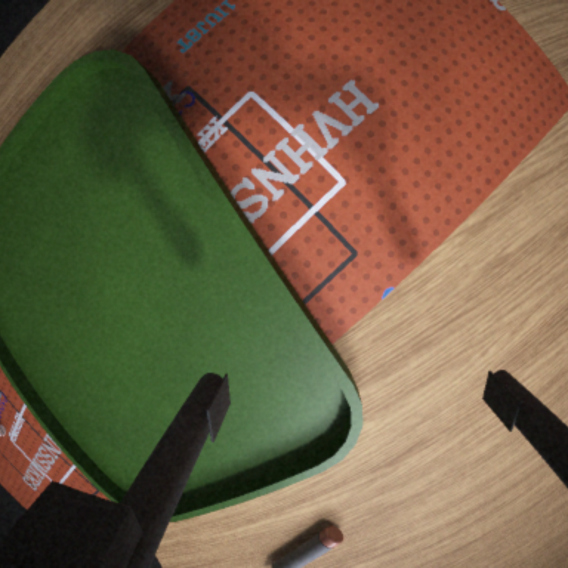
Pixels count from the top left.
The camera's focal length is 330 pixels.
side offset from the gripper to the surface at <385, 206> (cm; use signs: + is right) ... 1.7
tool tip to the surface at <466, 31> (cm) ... 19.9
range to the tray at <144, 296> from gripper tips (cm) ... 12.8
